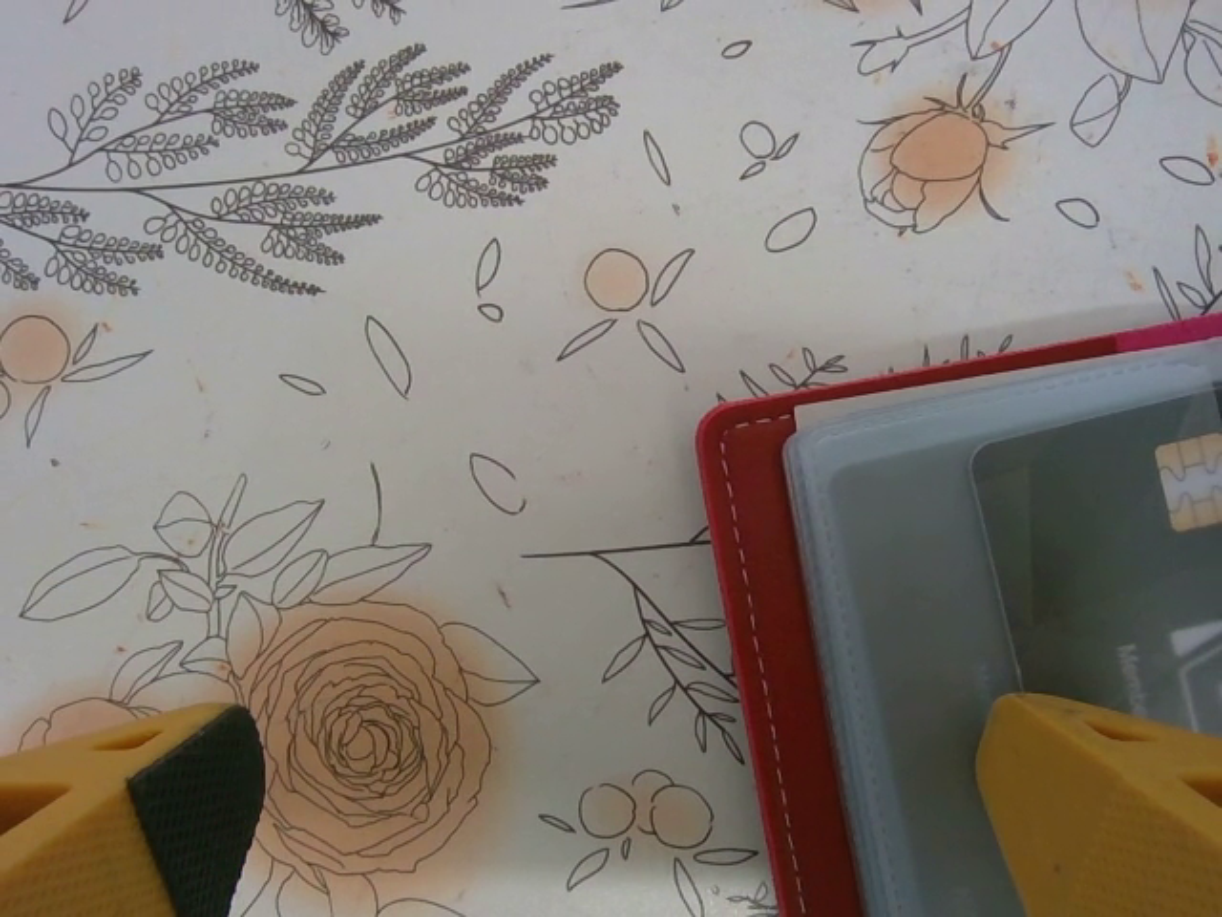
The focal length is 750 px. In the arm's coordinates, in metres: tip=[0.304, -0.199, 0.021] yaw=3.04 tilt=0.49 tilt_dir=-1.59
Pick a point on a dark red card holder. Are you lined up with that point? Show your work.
Dark red card holder: pixel (739, 438)
Spot straight below the gripper: (623, 706)
Offset right in the image ≈ 0.017 m
Offset up in the image ≈ 0.037 m
Image right, in the arm's axes = (cos(yaw), sin(yaw)) = (cos(3.04), sin(3.04)) = (-0.995, 0.101)
Image up, in the arm's axes = (-sin(yaw), cos(yaw)) = (-0.101, -0.995)
Move = offset right × image right + offset up × image up = 0.017 × (-0.995, 0.101) + 0.037 × (-0.101, -0.995) = (-0.021, -0.035) m
Target = tip + move = (0.304, -0.199) + (-0.021, -0.035) = (0.283, -0.234) m
Distance to move = √((-0.021)² + (-0.035)²) = 0.041 m
Lined up (within 0.02 m)? 0.041 ≥ 0.02, so no
